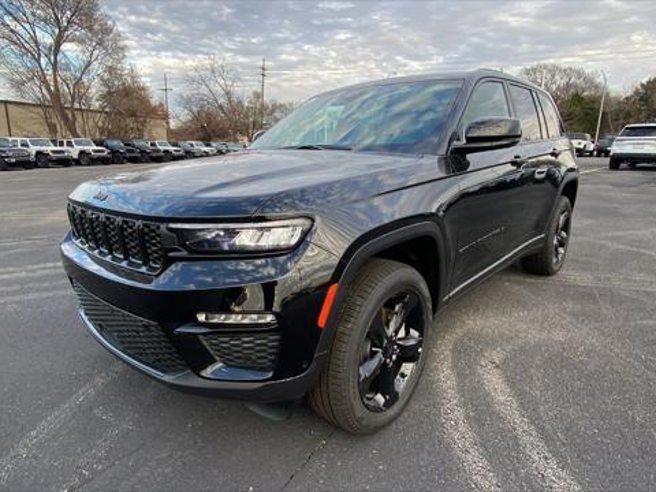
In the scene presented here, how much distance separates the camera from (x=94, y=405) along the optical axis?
2.39 metres

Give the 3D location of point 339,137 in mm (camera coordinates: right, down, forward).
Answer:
(71, -694, 2861)

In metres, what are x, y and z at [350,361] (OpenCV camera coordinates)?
(0.09, 0.49, 1.91)

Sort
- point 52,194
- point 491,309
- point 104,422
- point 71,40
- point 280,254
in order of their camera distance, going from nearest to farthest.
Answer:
1. point 280,254
2. point 104,422
3. point 491,309
4. point 52,194
5. point 71,40

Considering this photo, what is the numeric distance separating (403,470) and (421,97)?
7.00ft

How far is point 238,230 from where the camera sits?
164cm

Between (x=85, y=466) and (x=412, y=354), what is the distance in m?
1.64

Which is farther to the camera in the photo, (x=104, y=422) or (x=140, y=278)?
(x=104, y=422)

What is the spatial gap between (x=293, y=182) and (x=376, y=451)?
4.26 feet

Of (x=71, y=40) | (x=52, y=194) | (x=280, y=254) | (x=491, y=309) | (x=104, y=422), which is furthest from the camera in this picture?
(x=71, y=40)

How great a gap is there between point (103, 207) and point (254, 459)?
1340 millimetres

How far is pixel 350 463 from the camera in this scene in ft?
6.62

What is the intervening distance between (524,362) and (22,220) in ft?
27.2

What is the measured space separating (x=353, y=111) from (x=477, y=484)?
2.29 m

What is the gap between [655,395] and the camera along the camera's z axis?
2572mm

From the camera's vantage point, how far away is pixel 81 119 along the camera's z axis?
4286 centimetres

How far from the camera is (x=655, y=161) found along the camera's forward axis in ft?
54.9

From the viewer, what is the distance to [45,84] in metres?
36.1

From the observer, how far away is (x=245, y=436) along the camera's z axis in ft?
7.14

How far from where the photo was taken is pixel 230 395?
1.72 metres

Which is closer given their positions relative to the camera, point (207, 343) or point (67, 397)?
point (207, 343)

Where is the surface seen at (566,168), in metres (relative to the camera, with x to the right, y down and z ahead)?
(2.30, -0.75, 4.46)
